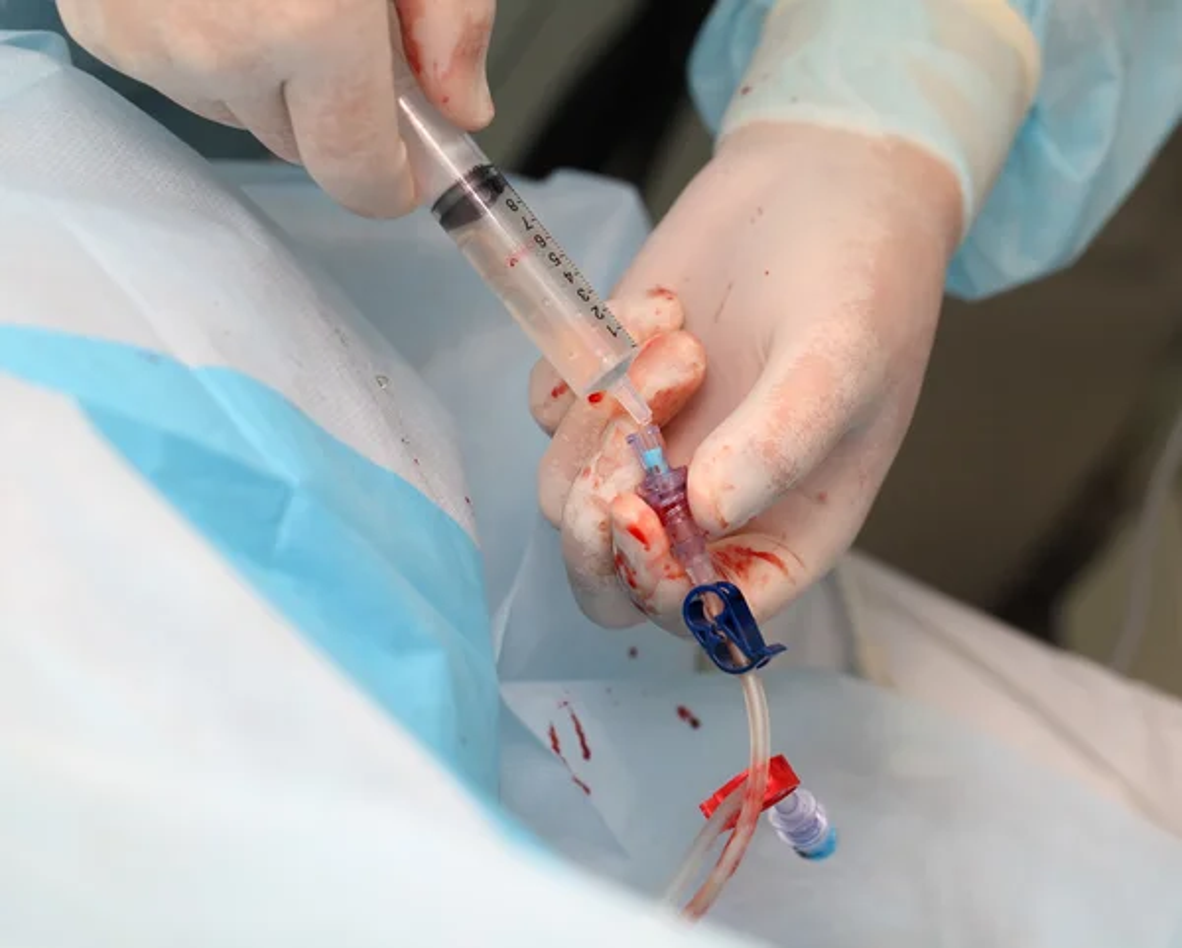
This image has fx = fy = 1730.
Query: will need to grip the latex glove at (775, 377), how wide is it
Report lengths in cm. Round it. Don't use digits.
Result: nine centimetres
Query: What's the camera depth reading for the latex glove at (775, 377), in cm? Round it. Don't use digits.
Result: forty-four centimetres
